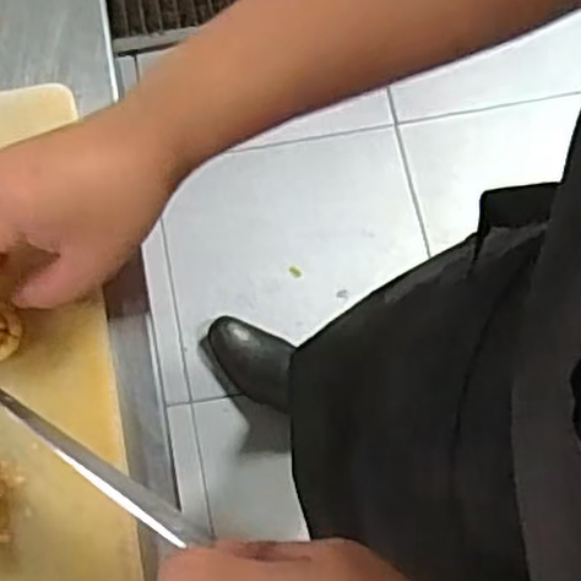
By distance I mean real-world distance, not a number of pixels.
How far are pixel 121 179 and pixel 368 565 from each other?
0.19 meters

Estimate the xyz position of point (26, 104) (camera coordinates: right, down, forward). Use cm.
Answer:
(-14.7, -10.2, 46.8)

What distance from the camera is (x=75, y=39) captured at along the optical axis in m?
0.49

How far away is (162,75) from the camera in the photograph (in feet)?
1.21

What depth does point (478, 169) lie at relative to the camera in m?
1.41

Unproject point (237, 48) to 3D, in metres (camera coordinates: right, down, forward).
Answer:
(-0.023, -0.098, 0.358)

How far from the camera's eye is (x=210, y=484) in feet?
4.35

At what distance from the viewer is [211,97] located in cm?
36.6

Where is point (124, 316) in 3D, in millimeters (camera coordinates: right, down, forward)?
(-86, 14, 432)

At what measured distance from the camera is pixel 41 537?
38.9 cm

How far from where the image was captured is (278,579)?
0.969 ft

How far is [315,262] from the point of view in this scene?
139.3 cm

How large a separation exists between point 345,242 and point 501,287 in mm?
1020

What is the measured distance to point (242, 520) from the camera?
51.04 inches
